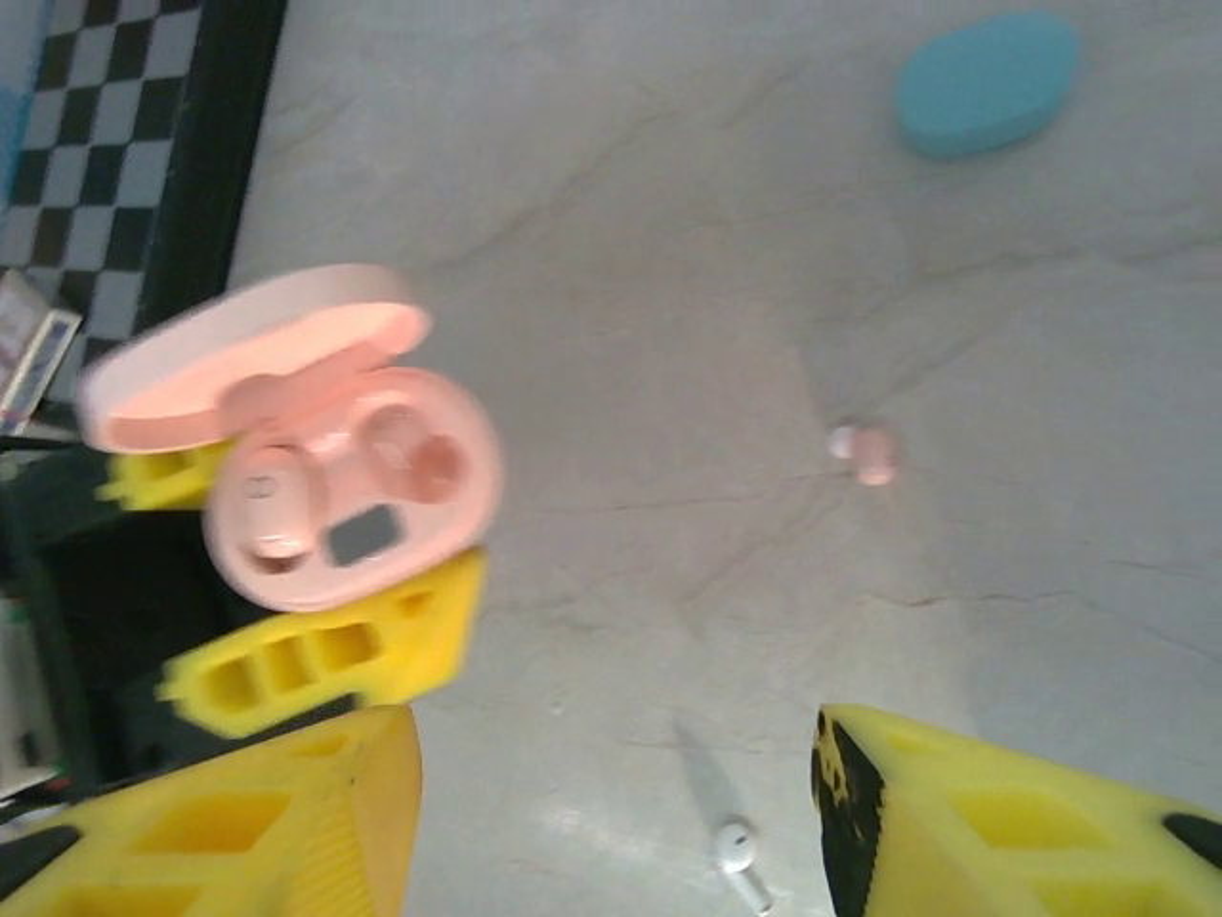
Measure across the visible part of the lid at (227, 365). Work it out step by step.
Actual size ≈ 5.8 cm
Endpoints: (84, 432), (404, 283)
Size in pixels = √((404 - 84)² + (432 - 283)²) = 353 px
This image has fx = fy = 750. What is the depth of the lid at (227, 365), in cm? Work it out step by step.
Distance from the camera = focal length · actual size / size in pixels = 750 · 5.8 / 353 = 12.3 cm
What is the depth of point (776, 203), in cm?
31.6
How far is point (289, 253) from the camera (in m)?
0.438
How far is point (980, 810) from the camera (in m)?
0.070
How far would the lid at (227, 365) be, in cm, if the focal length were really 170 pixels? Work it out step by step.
Distance from the camera = focal length · actual size / size in pixels = 170 · 5.8 / 353 = 2.8 cm
